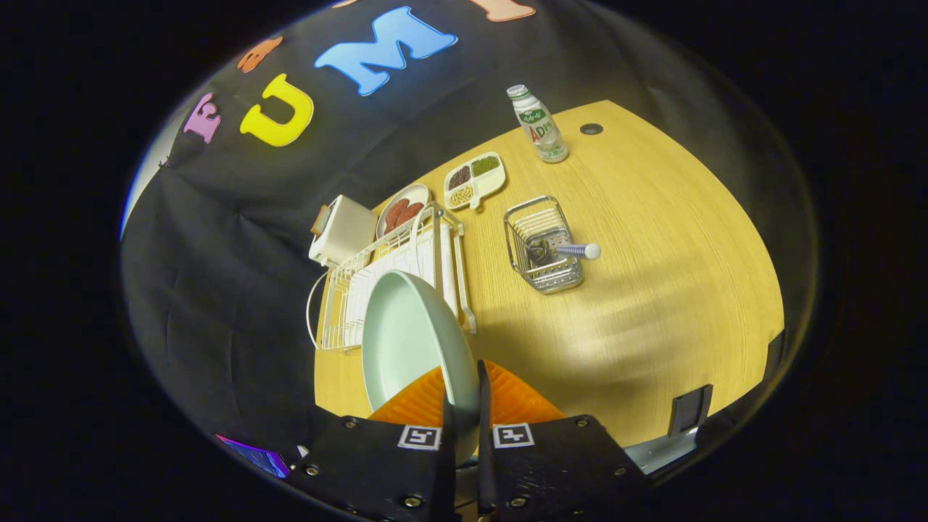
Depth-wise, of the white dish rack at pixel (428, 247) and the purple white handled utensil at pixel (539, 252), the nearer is the purple white handled utensil.
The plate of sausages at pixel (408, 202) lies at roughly 639 millimeters from the camera.
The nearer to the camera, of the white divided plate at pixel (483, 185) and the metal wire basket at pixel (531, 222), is the metal wire basket.
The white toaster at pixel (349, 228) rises 173 millimeters from the work surface.
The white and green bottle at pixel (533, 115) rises 180 millimeters from the work surface.
